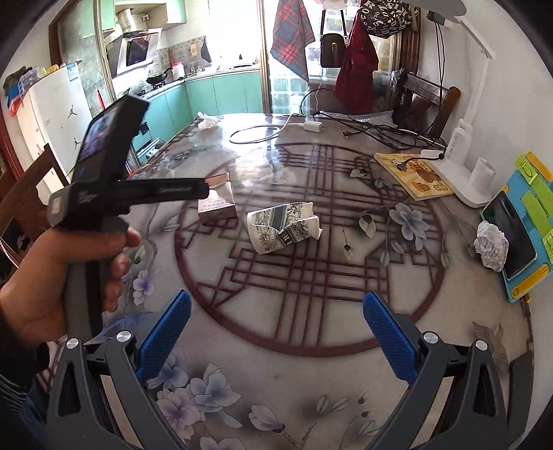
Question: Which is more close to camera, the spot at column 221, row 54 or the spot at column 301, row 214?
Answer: the spot at column 301, row 214

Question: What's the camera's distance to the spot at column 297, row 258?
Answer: 26 cm

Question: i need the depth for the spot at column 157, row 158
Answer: 48 cm

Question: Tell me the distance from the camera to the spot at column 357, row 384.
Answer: 16 cm

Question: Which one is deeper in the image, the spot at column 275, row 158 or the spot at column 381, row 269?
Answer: the spot at column 275, row 158

